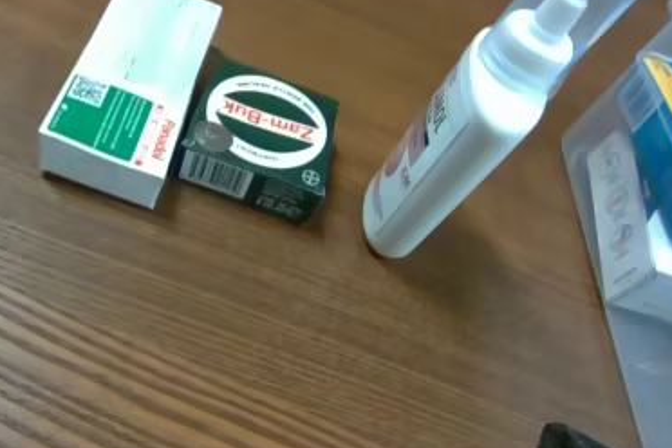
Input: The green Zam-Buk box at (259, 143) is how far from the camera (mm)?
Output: 255 millimeters
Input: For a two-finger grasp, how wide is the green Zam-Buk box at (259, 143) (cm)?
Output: 6.2 centimeters
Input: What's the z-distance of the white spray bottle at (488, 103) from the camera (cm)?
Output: 20.0 centimeters
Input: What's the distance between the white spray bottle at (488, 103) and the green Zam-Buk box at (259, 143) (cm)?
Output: 9.6 centimeters
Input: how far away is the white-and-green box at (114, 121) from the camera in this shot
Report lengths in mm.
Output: 235 millimeters
